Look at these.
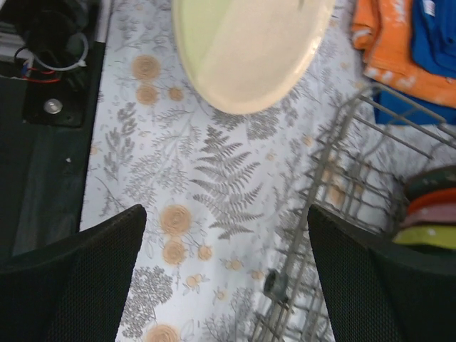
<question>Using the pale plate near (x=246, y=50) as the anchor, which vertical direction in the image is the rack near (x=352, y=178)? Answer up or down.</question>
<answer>down</answer>
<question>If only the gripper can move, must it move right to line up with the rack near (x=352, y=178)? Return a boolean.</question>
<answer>True</answer>
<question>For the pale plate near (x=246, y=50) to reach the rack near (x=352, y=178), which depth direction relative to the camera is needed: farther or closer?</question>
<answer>farther</answer>
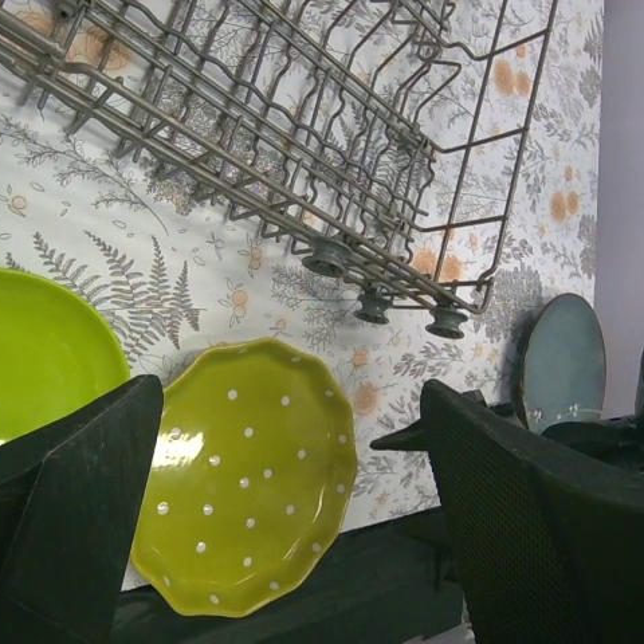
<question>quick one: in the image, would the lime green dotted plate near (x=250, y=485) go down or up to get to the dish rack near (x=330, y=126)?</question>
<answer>up</answer>
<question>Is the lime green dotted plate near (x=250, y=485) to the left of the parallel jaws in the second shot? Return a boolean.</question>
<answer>True</answer>
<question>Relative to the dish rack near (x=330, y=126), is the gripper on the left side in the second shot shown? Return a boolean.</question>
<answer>True</answer>
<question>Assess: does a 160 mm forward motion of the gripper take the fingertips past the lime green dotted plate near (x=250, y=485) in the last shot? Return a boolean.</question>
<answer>True</answer>
